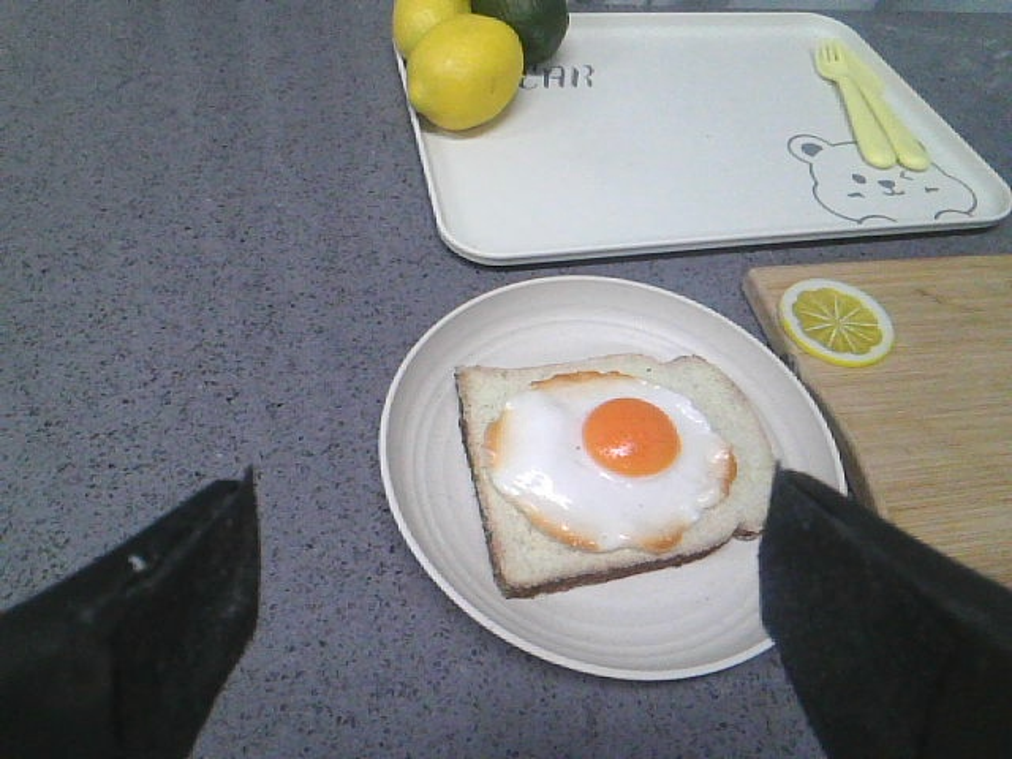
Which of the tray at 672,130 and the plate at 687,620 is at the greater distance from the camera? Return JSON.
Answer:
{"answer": "tray"}
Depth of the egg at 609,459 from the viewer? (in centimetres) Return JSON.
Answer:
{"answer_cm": 32.4}
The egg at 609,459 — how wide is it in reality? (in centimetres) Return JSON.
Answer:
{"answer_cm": 8.9}
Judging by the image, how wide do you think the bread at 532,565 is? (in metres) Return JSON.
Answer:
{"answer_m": 0.134}
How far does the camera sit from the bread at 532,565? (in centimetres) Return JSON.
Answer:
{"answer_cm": 29.9}
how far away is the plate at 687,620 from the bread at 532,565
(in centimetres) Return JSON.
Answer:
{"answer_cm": 6.5}
